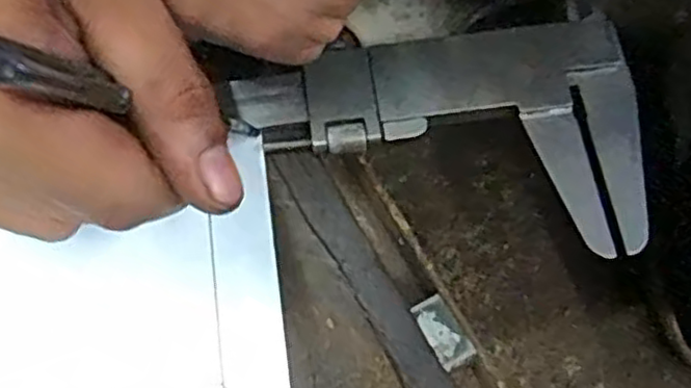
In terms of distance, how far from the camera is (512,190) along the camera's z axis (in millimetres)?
572

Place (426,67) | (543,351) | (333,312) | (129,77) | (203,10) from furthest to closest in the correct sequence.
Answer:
(543,351) > (426,67) > (333,312) > (203,10) > (129,77)

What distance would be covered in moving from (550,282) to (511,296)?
0.099ft

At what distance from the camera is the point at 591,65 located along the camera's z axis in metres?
0.26

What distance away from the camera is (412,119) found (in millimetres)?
249

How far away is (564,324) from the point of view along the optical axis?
52.2 cm

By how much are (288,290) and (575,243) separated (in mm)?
362

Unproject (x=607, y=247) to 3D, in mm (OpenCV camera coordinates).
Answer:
(85, 17, 233)

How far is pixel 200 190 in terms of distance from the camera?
6.61 inches

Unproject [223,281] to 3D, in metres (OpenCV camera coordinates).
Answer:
(-0.040, 0.029, 0.231)

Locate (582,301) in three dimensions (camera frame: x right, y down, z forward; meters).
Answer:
(0.175, 0.079, 0.526)

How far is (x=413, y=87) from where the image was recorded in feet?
0.83

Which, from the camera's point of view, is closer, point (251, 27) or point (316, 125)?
point (251, 27)

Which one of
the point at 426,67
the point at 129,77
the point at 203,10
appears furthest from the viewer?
the point at 426,67

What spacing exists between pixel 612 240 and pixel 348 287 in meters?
0.09

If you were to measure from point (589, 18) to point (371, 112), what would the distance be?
8.9 centimetres

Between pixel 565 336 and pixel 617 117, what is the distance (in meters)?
0.30

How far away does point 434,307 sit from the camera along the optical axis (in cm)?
23.7

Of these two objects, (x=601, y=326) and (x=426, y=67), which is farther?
(x=601, y=326)

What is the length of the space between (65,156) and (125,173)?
0.01 meters

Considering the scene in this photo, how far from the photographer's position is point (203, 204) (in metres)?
0.17

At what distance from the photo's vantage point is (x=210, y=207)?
16.9 centimetres

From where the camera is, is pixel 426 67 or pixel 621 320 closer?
pixel 426 67
